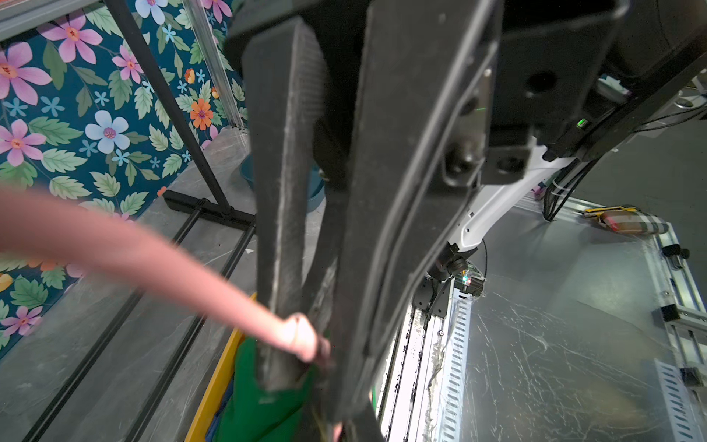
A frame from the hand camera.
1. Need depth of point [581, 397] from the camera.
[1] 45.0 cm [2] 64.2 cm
1
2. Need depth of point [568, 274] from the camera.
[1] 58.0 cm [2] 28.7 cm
1
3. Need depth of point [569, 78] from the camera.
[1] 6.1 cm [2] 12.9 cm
1
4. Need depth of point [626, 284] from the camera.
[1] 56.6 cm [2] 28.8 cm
1
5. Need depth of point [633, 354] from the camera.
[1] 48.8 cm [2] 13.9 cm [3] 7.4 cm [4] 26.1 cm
1
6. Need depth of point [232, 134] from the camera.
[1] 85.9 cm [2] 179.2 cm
1
